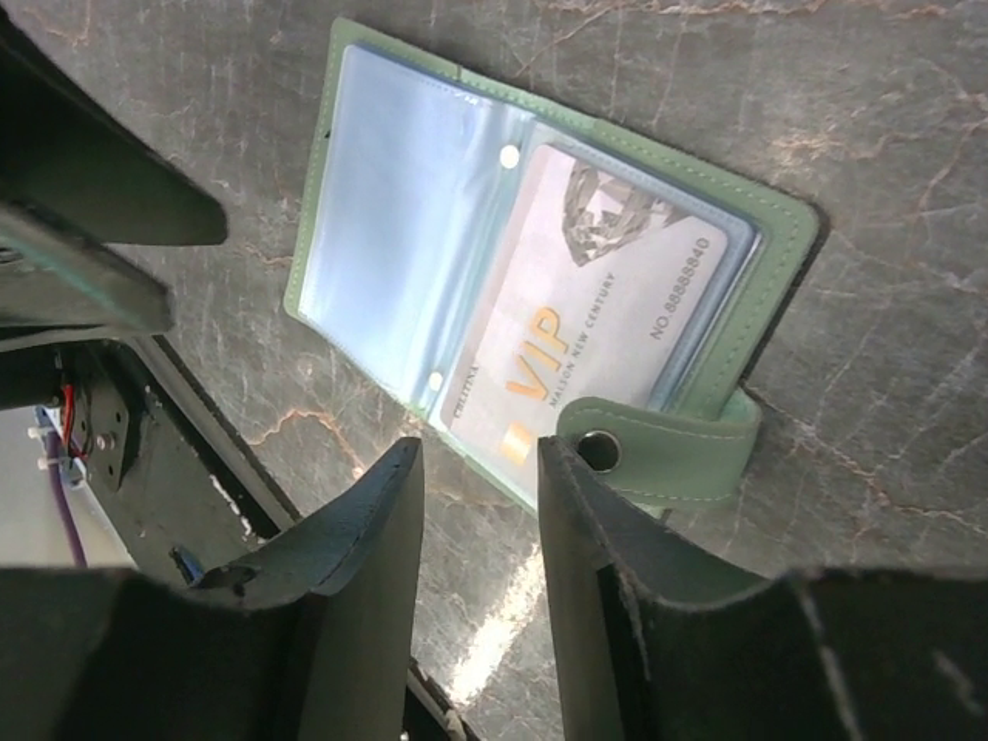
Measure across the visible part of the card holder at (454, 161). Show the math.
Real span ≈ 9.8 cm
Opposite edges: (459, 451), (590, 117)
Span in pixels = √((590 - 459)² + (451 - 117)²) = 359 px
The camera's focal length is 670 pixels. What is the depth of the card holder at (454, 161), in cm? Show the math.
Depth = focal length × real span / span in pixels = 670 × 9.8 / 359 = 18.3 cm
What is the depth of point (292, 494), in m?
0.280
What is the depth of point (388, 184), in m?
0.200
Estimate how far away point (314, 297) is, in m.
0.234
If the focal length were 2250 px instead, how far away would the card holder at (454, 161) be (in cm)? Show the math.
Depth = focal length × real span / span in pixels = 2250 × 9.8 / 359 = 61.4 cm
